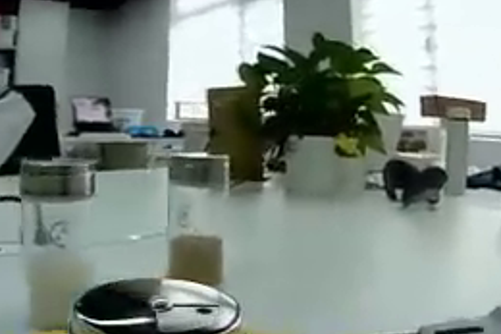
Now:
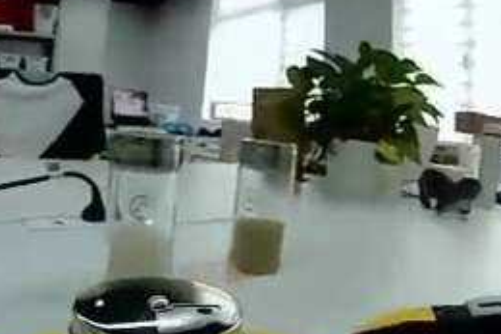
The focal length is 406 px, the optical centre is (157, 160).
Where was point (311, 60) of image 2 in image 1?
[263, 57]
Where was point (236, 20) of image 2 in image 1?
[194, 18]
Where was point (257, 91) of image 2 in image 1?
[211, 92]
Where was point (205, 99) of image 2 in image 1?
[168, 100]
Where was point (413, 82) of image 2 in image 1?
[370, 71]
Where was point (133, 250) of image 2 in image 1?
[60, 276]
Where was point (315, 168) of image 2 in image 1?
[275, 166]
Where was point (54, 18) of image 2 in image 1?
[14, 28]
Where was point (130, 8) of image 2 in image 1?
[89, 13]
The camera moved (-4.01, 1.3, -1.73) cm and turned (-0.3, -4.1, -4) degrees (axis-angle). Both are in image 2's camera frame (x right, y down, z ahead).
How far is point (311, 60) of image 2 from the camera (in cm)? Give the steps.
In image 1: (263, 57)
Lens distortion: too large to triangulate
Estimated depth ~ 89.8 cm
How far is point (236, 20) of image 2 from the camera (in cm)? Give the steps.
In image 1: (194, 18)
Lens distortion: too large to triangulate
Estimated depth ~ 395.0 cm
